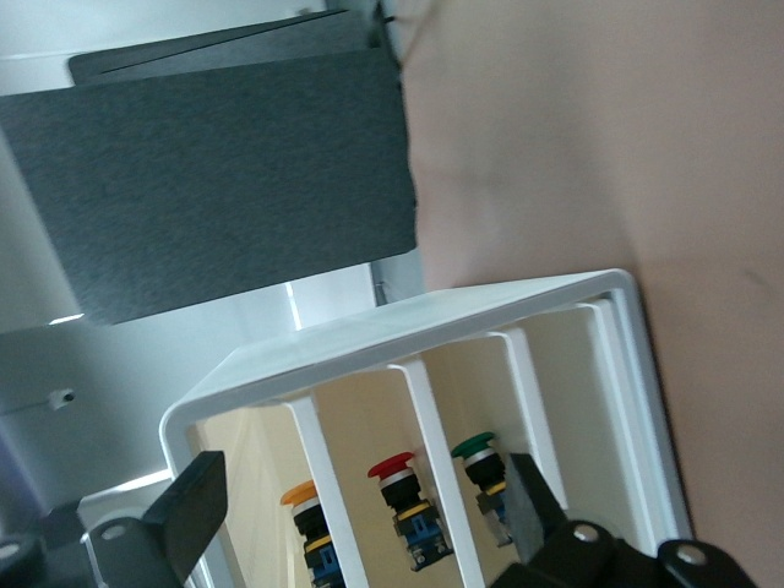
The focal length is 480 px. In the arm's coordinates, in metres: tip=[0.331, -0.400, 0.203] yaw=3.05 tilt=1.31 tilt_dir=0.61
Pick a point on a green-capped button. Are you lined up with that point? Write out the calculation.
Green-capped button: pixel (474, 447)
Where the gripper would land if it went straight down: right of the image
Offset right in the image ≈ -0.082 m
Offset up in the image ≈ -0.182 m
Image right, in the arm's axes = (cos(yaw), sin(yaw)) = (cos(3.05), sin(3.05)) = (-0.996, 0.091)
Image up, in the arm's axes = (-sin(yaw), cos(yaw)) = (-0.091, -0.996)
Move = offset right × image right + offset up × image up = -0.082 × (-0.996, 0.091) + (-0.182) × (-0.091, -0.996) = (0.098, 0.174) m
Target = tip + move = (0.331, -0.400) + (0.098, 0.174) = (0.429, -0.226) m
Length of the move = √(0.098² + 0.174²) = 0.200 m
Lined up (within 0.02 m)? 0.200 ≥ 0.02, so no
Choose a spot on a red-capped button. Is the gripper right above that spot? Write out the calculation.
Red-capped button: pixel (392, 472)
Where the gripper would land if it went straight down: right of the image
Offset right in the image ≈ -0.085 m
Offset up in the image ≈ -0.181 m
Image right, in the arm's axes = (cos(yaw), sin(yaw)) = (cos(3.05), sin(3.05)) = (-0.996, 0.091)
Image up, in the arm's axes = (-sin(yaw), cos(yaw)) = (-0.091, -0.996)
Move = offset right × image right + offset up × image up = -0.085 × (-0.996, 0.091) + (-0.181) × (-0.091, -0.996) = (0.101, 0.173) m
Target = tip + move = (0.331, -0.400) + (0.101, 0.173) = (0.432, -0.227) m
Length of the move = √(0.101² + 0.173²) = 0.200 m
Lined up (within 0.02 m)? 0.200 ≥ 0.02, so no
